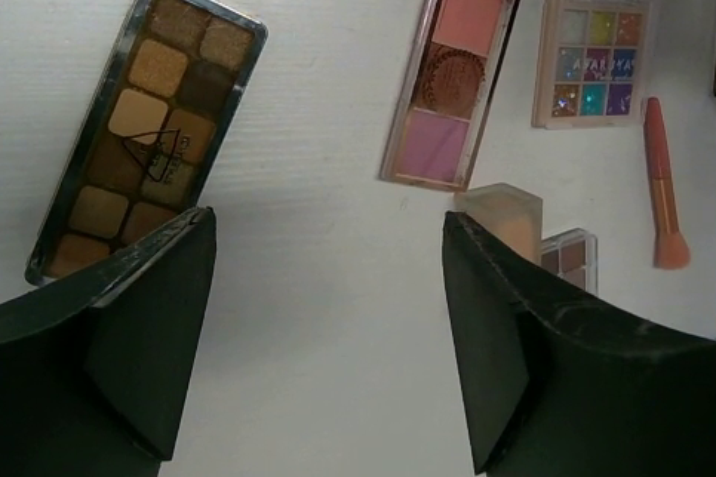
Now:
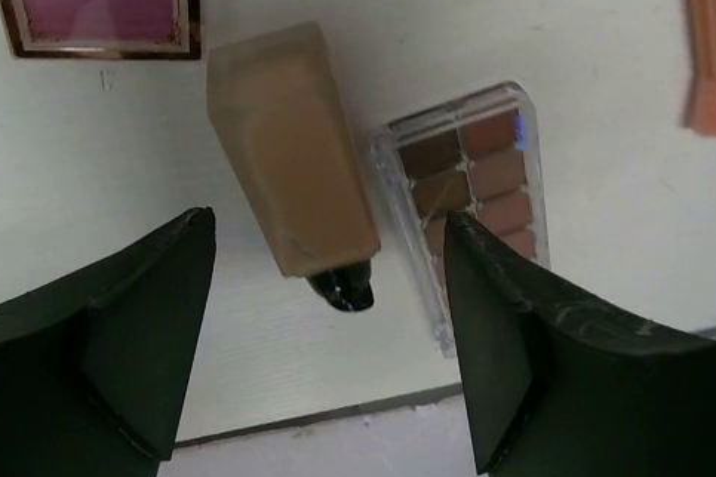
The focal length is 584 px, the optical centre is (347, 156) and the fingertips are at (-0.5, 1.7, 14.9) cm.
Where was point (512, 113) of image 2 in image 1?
[582, 242]
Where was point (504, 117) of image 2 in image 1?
[579, 244]
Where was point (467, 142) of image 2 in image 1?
[562, 259]
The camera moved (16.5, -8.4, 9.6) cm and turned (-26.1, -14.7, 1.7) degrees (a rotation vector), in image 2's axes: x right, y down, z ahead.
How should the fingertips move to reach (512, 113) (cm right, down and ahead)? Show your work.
Same point in image 1: (582, 242)
Lens distortion: small
With the camera's turn undone = (582, 242) rotated by (26.1, 14.7, -1.7) degrees = (798, -52)
Parallax in x = 798 - 512 = 286 px
Pixels from centre = 798 - 347 = 451 px
Depth = (focal length * move right - pixels from centre * move ahead) / parallax = (584 * 16.5 - 451 * 9.6) / 286 = (9636 - 4329.6) / 286 = 5306.4 / 286 = 18.6 cm
Right of the camera = (x - centre x) * depth / focal length = (512 - 347) * 18.6 / 584 = 5.3 cm
Down from the camera = (y - centre y) * depth / focal length = (113 - 156) * 18.6 / 584 = -1.4 cm
Offset = (right, down, depth) - fingertips = (5.3, -1.4, 18.6) - (-0.5, 1.7, 14.9) = (5.8, -3.1, 3.7) cm
Is that point where the fingertips would close? no
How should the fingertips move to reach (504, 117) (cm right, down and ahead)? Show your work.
Same point in image 1: (579, 244)
Lens distortion: small
With the camera's turn undone = (579, 244) rotated by (26.1, 14.7, -1.7) degrees = (793, -49)
Parallax in x = 793 - 504 = 289 px
Pixels from centre = 793 - 347 = 446 px
Depth = (focal length * move right - pixels from centre * move ahead) / parallax = (584 * 16.5 - 446 * 9.6) / 289 = (9636 - 4281.6) / 289 = 5354.4 / 289 = 18.5 cm
Right of the camera = (x - centre x) * depth / focal length = (504 - 347) * 18.5 / 584 = 5.0 cm
Down from the camera = (y - centre y) * depth / focal length = (117 - 156) * 18.5 / 584 = -1.2 cm
Offset = (right, down, depth) - fingertips = (5.0, -1.2, 18.5) - (-0.5, 1.7, 14.9) = (5.5, -2.9, 3.6) cm
Is that point where the fingertips would close? no
